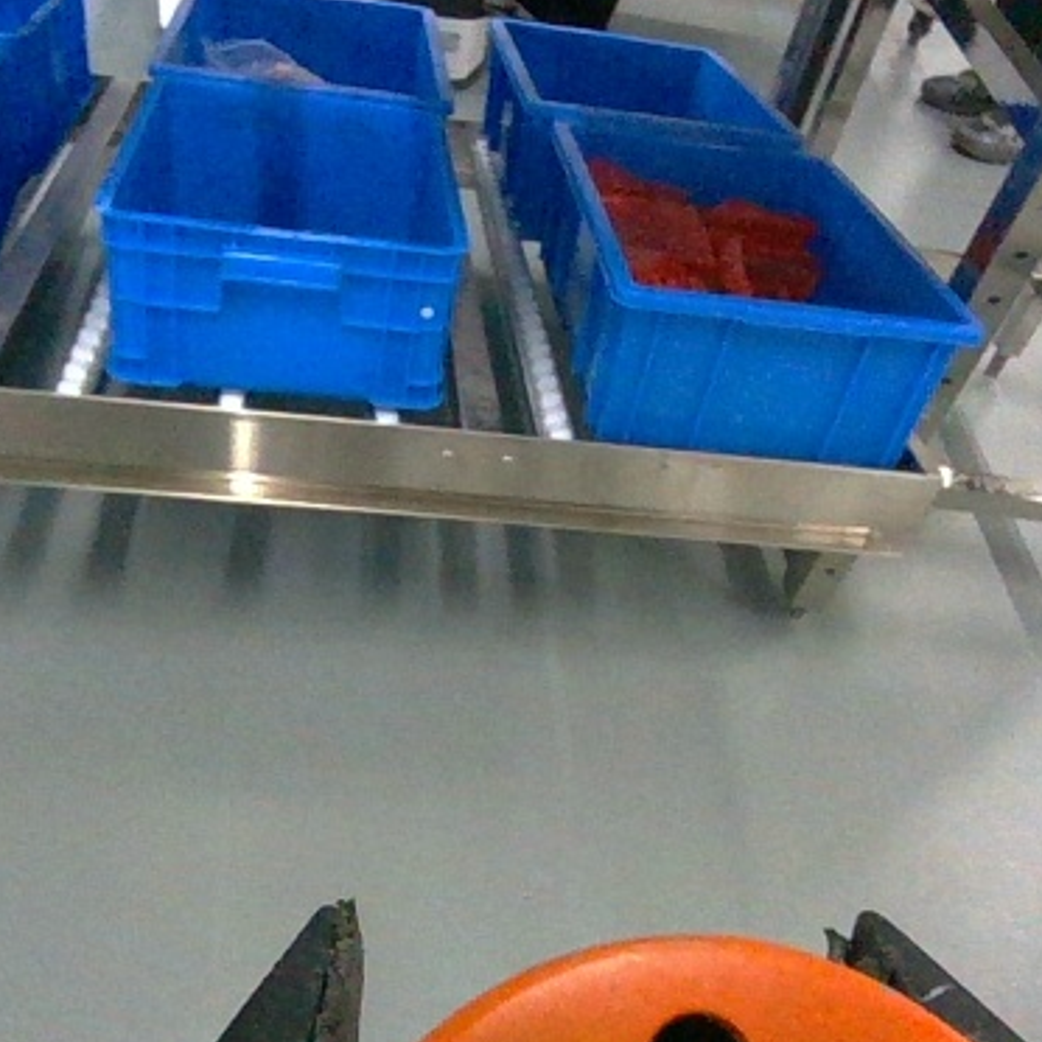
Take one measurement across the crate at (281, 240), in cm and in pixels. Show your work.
True span ≈ 30.8 cm
Edge pixels: (105, 224), (462, 258)
Span in pixels = √((462 - 105)² + (258 - 224)²) = 359 px
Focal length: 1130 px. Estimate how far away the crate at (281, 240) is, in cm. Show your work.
Depth = focal length × true span / span in pixels = 1130 × 30.8 / 359 = 96.9 cm
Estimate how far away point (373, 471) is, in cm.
107.2
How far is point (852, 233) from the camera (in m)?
1.292
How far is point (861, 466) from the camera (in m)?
1.118
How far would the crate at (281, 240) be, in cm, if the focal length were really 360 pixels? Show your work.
Depth = focal length × true span / span in pixels = 360 × 30.8 / 359 = 30.9 cm
